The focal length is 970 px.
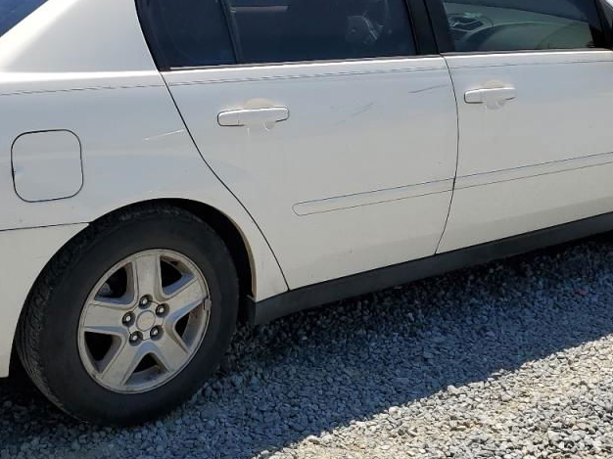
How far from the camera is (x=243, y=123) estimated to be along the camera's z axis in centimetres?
303

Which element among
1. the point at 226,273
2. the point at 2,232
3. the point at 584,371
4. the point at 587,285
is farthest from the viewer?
the point at 587,285

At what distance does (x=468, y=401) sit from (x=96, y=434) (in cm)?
126

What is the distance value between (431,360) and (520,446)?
0.60m

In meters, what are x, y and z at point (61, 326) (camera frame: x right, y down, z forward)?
(-0.71, 0.28, 2.80)

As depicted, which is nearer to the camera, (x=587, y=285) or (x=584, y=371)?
(x=584, y=371)

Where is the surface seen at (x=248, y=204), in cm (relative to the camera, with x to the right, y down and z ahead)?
(-19, -8, 309)

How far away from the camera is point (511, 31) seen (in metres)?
3.94

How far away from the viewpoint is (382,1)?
3544 mm

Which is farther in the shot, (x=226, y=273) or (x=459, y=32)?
(x=459, y=32)

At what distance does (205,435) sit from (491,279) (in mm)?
1831

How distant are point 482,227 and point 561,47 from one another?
0.84 m

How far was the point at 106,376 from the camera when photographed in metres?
2.97

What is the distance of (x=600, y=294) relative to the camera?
4.40 meters

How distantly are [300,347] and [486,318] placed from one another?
828mm

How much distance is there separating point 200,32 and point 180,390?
1.15m

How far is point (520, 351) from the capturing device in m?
3.83

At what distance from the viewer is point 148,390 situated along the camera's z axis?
121 inches

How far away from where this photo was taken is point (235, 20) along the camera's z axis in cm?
311

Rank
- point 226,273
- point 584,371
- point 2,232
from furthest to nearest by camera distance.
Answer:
1. point 584,371
2. point 226,273
3. point 2,232

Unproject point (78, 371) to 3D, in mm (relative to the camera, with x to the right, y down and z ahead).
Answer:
(-676, 421, 2882)

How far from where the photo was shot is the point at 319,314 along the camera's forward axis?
4034 mm
